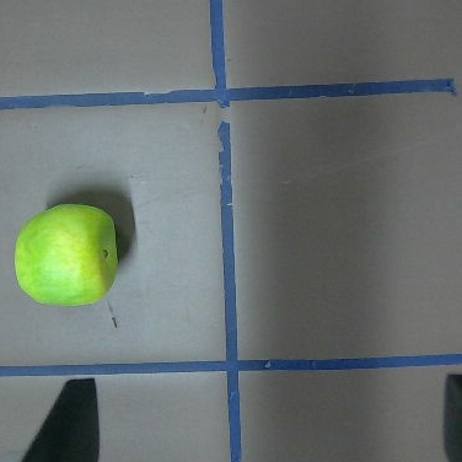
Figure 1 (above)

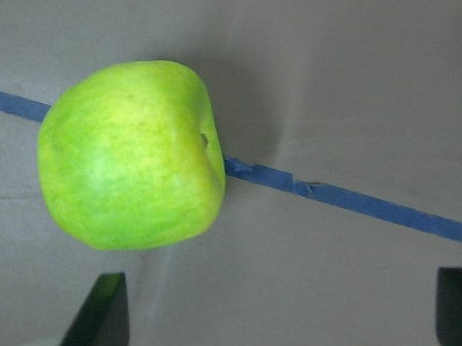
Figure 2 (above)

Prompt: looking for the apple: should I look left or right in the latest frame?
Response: left

